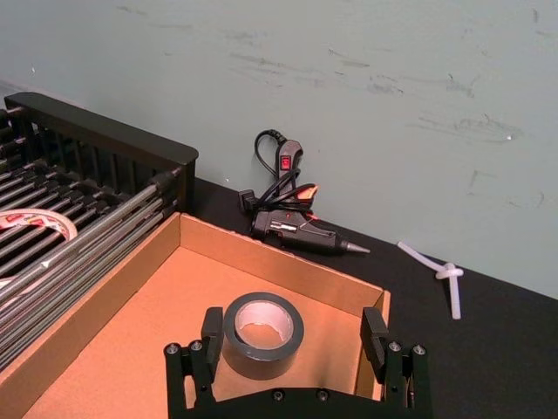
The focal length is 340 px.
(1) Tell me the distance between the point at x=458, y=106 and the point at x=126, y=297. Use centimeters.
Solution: about 32.2 centimeters
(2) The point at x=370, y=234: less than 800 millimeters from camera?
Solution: yes
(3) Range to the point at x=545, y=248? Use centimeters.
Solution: about 33.8 centimeters
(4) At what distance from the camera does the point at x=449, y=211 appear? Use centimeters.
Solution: about 35.0 centimeters
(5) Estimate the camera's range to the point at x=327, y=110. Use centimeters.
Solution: about 33.8 centimeters
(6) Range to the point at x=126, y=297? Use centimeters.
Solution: about 27.3 centimeters
